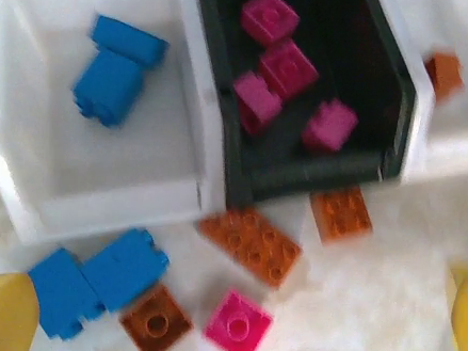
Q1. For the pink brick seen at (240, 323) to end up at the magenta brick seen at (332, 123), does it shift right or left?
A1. Right

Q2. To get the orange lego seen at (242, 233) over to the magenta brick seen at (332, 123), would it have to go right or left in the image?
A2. Right

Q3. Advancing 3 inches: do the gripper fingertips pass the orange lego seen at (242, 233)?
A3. No

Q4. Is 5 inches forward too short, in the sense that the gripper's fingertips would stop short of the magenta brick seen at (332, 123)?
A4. Yes

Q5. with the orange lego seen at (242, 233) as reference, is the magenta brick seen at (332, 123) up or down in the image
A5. Up

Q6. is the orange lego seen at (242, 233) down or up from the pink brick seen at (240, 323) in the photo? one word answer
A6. Up

